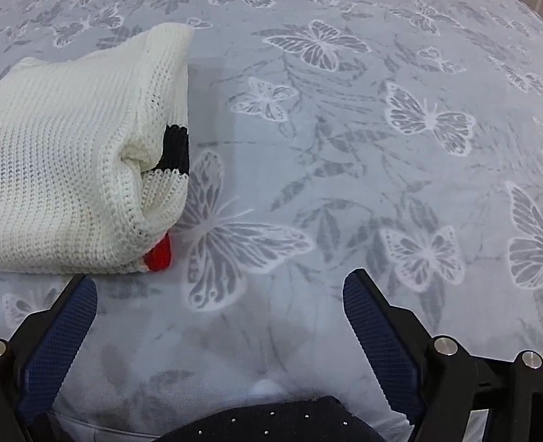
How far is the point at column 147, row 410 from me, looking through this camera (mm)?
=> ~178 millimeters
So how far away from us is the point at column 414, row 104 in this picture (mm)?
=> ~336 millimeters
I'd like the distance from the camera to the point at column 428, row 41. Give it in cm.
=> ~42.7 centimeters
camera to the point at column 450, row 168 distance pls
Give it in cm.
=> ~28.7 centimeters
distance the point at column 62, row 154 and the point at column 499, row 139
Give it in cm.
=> ~41.8 centimeters
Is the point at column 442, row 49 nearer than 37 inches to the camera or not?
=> Yes
